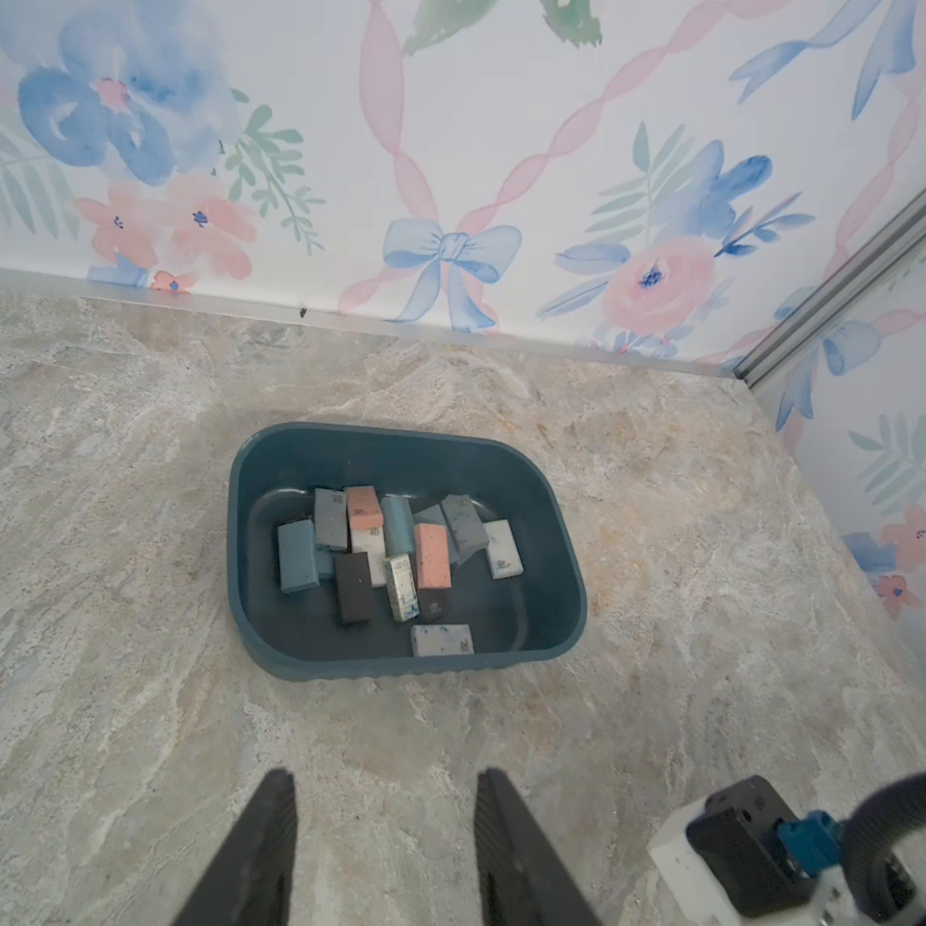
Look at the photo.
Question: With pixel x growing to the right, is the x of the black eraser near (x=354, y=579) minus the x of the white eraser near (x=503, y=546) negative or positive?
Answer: Negative

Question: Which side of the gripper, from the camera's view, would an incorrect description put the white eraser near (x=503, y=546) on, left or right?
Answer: Left

